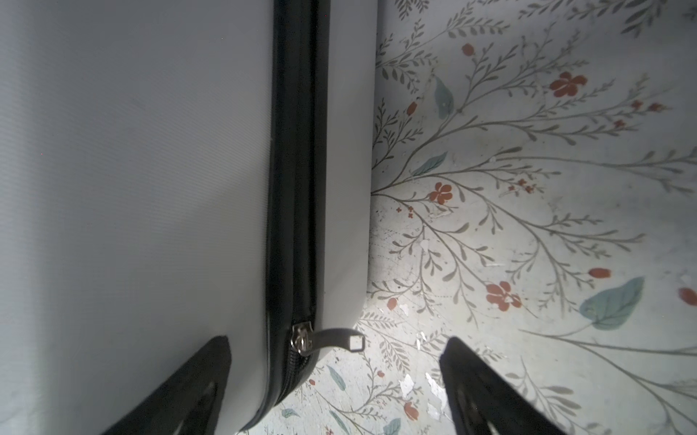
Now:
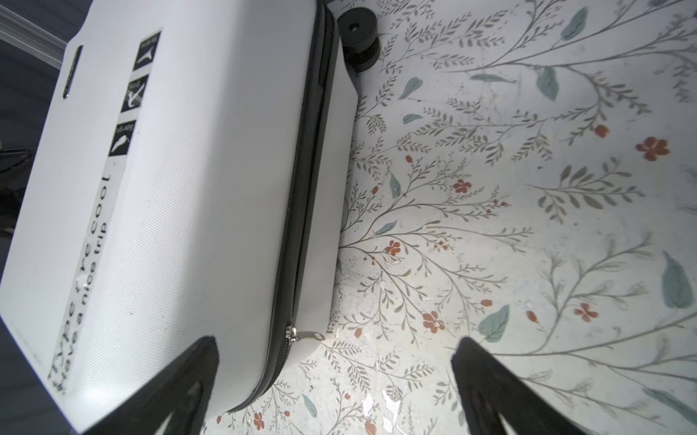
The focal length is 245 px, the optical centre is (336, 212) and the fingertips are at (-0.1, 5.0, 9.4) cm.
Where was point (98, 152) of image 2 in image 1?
out of view
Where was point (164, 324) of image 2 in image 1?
[23, 407]
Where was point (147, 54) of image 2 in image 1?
out of view
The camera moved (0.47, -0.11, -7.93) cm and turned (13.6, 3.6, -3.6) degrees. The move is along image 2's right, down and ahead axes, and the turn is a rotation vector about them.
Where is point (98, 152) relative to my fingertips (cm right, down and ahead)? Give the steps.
Match in image 1: out of view, so can't triangulate
Depth by eye ~ 16.4 cm
Right of the camera ~ -15.9 cm
Down from the camera ~ -3.8 cm
From the fingertips = (right, down, depth) - fingertips = (-15.9, -3.8, 16.4) - (-0.1, 5.0, 9.4) = (-15.8, -8.8, 7.0) cm
Between the fingers? no
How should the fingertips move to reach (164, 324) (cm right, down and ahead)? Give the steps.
Match in image 1: (23, 407)
Lens distortion: small
Corrected for the turn = (23, 407) rotated by (-13.6, -3.6, 3.6) degrees = (-141, 527)
Parallax in x = -141 - 164 = -305 px
Pixels from centre = -141 - 336 = -477 px
Depth = (focal length * move right - pixels from centre * move ahead) / parallax = (245 * 0.47 - (-477) * (-7.93)) / (-305) = (115.15 - 3782.61) / (-305) = -3667.46 / (-305) = 12.0 cm
Right of the camera ~ -8.4 cm
Down from the camera ~ 5.2 cm
From the fingertips = (right, down, depth) - fingertips = (-8.4, 5.2, 12.0) - (-0.1, 5.0, 9.4) = (-8.3, 0.2, 2.6) cm
Between the fingers? no
